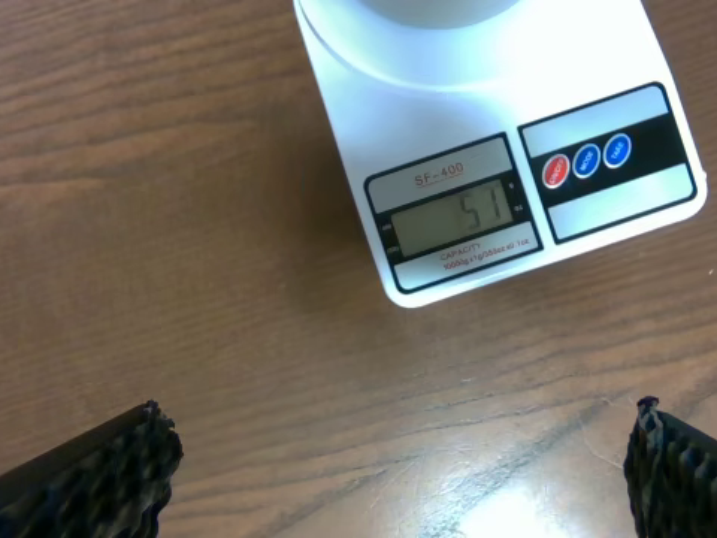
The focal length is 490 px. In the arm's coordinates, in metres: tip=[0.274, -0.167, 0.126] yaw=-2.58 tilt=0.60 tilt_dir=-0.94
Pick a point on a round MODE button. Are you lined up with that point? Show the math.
Round MODE button: pixel (617, 150)
Where the gripper would land if lowered vertically: (415, 381)
Error right in the image: about 0.089 m
Error up in the image: about 0.104 m
Image right, in the arm's axes = (cos(yaw), sin(yaw)) = (cos(-2.58), sin(-2.58)) = (-0.846, -0.533)
Image up, in the arm's axes = (-sin(yaw), cos(yaw)) = (0.533, -0.846)
Move = error right * image right + error up * image up = 0.089 * (-0.846, -0.533) + 0.104 * (0.533, -0.846) = (-0.020, -0.135) m
Goal = tip + move = (0.274, -0.167) + (-0.020, -0.135) = (0.254, -0.302) m
Length of the move = sqrt((-0.020)^2 + (-0.135)^2) = 0.136 m
Lined up (within 0.02 m)? 0.136 >= 0.02, so no
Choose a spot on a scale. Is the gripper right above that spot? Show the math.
Scale: pixel (514, 136)
Where the gripper would land if lowered vertically: (415, 381)
Error right in the image: about 0.043 m
Error up in the image: about 0.110 m
Image right, in the arm's axes = (cos(yaw), sin(yaw)) = (cos(-2.58), sin(-2.58)) = (-0.846, -0.533)
Image up, in the arm's axes = (-sin(yaw), cos(yaw)) = (0.533, -0.846)
Move = error right * image right + error up * image up = 0.043 * (-0.846, -0.533) + 0.110 * (0.533, -0.846) = (0.022, -0.116) m
Goal = tip + move = (0.274, -0.167) + (0.022, -0.116) = (0.296, -0.283) m
Length of the move = sqrt(0.022^2 + (-0.116)^2) = 0.118 m
Lined up (within 0.02 m)? 0.118 >= 0.02, so no
